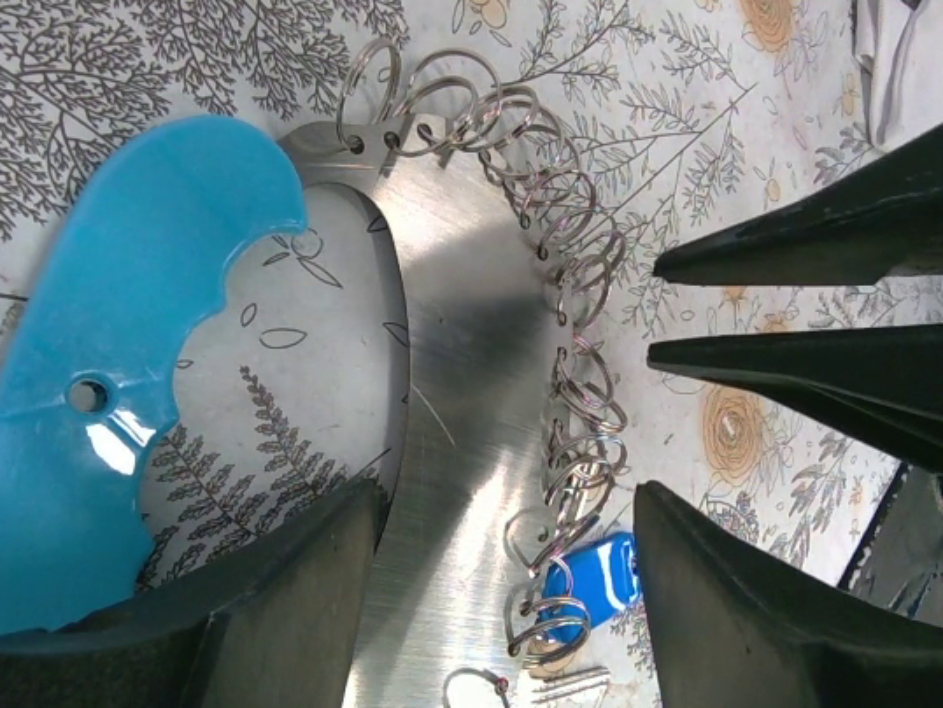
Question: Could you work out how far sideways the hand has to go to line up with the light-blue curved plastic strip at (x=51, y=542)?
Answer: Left: 7.0 centimetres

